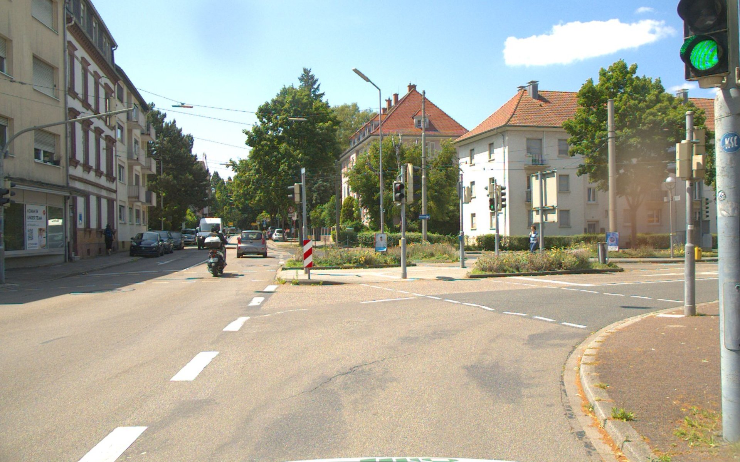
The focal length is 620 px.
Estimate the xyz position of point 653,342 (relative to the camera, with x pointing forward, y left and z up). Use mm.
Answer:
(7733, -3453, -1371)

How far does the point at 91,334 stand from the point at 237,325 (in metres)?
2.09

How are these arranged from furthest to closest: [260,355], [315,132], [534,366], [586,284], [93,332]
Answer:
1. [315,132]
2. [586,284]
3. [93,332]
4. [260,355]
5. [534,366]

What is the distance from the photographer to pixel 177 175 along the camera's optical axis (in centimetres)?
6583

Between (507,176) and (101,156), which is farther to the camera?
(507,176)

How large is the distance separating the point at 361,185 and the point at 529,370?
4767 cm

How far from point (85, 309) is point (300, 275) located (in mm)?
8501

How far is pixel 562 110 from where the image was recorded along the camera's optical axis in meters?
56.1

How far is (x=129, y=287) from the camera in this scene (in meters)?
16.8

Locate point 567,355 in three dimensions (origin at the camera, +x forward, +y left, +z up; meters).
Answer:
(7.52, -2.31, -1.48)

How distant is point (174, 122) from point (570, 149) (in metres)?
43.0

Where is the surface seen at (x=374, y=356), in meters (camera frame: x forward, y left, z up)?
(7.38, 0.02, -1.46)

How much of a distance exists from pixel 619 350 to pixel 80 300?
36.7 feet

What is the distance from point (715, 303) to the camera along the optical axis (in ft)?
40.1

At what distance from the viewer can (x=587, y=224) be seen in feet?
180

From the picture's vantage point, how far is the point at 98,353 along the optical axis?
25.1 feet

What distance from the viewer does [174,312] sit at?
1148 centimetres

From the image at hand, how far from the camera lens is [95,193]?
119 ft

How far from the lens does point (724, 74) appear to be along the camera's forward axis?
404 centimetres

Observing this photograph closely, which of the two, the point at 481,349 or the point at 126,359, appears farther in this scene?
the point at 481,349

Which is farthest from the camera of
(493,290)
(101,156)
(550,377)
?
(101,156)

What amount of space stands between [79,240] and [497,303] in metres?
26.5

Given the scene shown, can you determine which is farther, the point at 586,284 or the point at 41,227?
the point at 41,227
